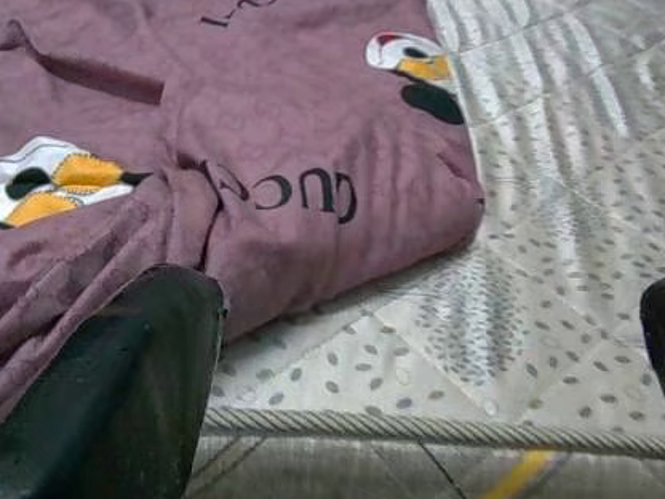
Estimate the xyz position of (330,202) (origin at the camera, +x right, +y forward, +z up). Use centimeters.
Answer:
(-0.1, 33.8, 2.4)

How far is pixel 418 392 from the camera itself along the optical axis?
13.15 inches

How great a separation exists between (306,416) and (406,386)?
56mm

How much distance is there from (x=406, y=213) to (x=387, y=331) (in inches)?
2.65

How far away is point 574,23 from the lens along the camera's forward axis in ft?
2.27

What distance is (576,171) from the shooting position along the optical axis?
48.9 cm

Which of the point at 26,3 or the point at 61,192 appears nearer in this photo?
the point at 61,192

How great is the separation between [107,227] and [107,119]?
0.535ft

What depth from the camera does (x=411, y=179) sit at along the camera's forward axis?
0.37 metres

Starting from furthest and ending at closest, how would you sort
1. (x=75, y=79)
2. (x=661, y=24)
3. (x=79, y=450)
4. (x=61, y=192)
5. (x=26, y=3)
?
(x=661, y=24), (x=26, y=3), (x=75, y=79), (x=61, y=192), (x=79, y=450)

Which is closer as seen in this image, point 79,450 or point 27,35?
point 79,450

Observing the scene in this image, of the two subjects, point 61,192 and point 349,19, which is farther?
point 349,19

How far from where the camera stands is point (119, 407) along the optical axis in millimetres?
66

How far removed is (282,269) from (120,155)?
148 millimetres

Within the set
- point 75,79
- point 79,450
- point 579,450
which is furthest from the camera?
point 75,79

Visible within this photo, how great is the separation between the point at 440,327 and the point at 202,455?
143 mm

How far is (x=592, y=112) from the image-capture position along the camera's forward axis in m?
0.56

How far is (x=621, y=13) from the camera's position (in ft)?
2.39

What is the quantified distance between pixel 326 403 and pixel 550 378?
0.405 ft

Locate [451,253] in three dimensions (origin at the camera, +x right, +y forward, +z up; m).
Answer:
(0.077, 0.412, -0.003)

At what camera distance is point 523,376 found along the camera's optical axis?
34.5cm

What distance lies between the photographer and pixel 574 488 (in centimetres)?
31.7

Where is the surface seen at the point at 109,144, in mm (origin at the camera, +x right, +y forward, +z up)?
(-136, 413, 64)
